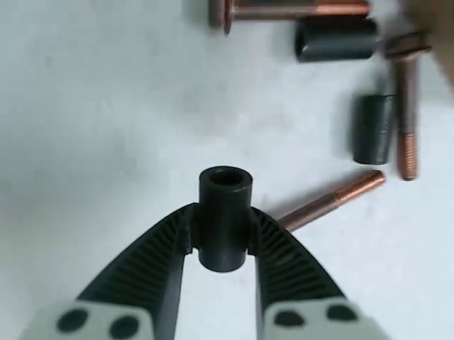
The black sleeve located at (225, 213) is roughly 2.3 centimeters across.
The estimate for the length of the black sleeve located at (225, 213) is 4.3 centimeters.
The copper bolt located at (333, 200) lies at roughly 17.0 centimeters from the camera.
